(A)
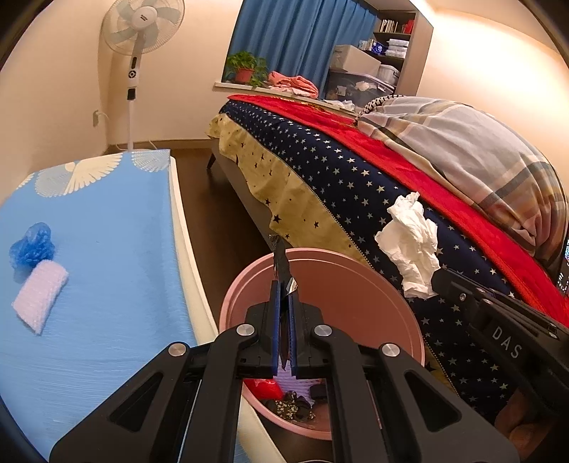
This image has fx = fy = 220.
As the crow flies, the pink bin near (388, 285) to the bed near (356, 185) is 15.9 cm.
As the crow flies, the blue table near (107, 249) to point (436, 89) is 317.2 cm.
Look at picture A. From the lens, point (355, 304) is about 32.0 cm away.
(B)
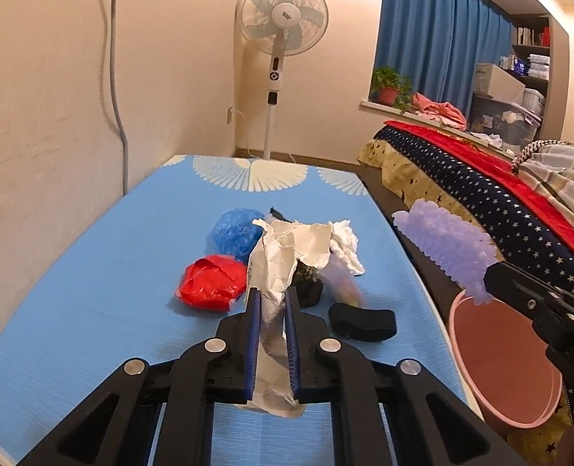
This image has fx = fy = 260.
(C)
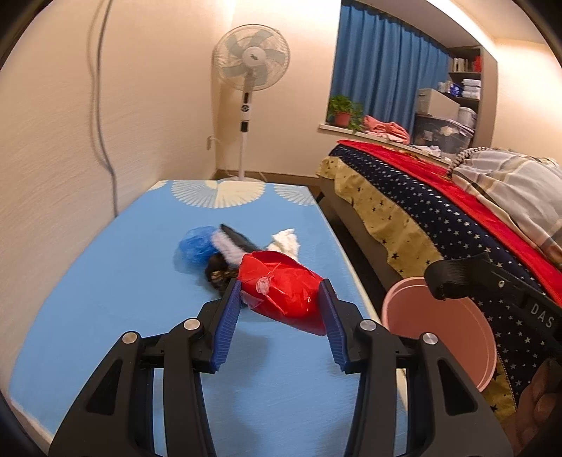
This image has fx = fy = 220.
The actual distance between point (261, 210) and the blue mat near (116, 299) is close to 35.4 cm.
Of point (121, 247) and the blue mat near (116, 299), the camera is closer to the blue mat near (116, 299).
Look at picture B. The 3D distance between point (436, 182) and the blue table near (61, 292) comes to 82.2 cm.
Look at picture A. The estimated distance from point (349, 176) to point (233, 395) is 33.8 cm.
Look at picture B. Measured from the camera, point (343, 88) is 138.2 cm away.
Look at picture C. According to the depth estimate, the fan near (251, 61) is 90.8 cm from the camera.
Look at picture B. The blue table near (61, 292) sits 20.2 cm from the camera.
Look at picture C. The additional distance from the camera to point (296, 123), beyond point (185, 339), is 137.7 cm.
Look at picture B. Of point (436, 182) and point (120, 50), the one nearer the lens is point (120, 50).
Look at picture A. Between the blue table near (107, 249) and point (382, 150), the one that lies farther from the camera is point (382, 150).
